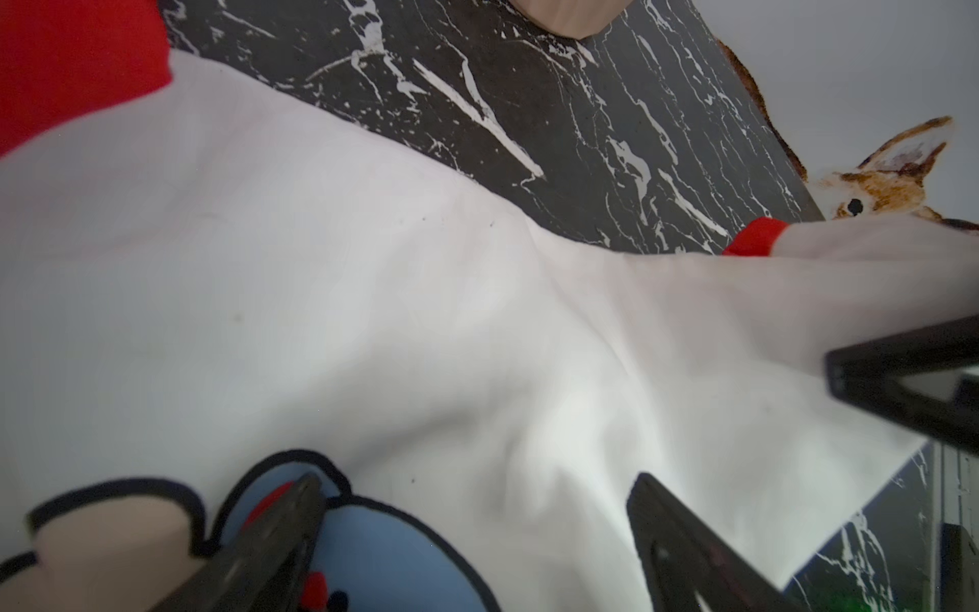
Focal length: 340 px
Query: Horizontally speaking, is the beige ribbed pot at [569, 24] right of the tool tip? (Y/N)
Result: Y
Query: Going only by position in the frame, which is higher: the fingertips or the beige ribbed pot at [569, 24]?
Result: In the frame, the beige ribbed pot at [569, 24] appears higher than the fingertips.
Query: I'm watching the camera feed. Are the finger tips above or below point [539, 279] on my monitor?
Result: In the 2D image, the finger tips are below point [539, 279].
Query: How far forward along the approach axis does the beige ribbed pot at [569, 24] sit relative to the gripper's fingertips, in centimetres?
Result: I'd say 18.9 centimetres.
